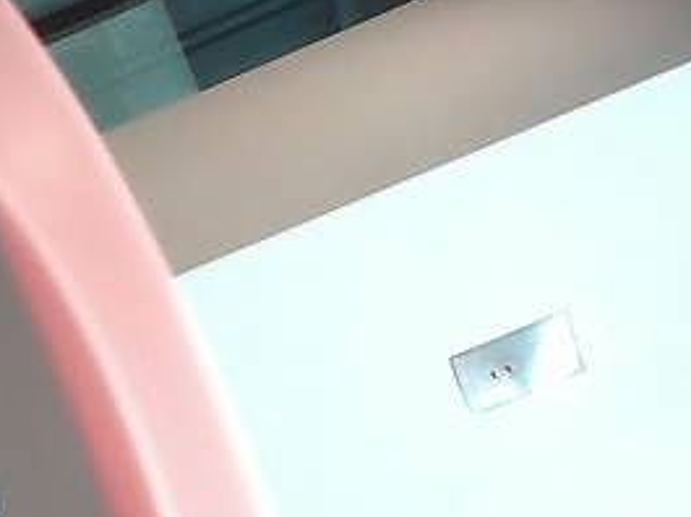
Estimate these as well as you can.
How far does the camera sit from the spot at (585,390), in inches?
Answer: ~85.6 in
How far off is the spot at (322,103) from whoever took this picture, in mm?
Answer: ~2348 mm
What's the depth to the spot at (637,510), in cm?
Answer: ~227.7 cm
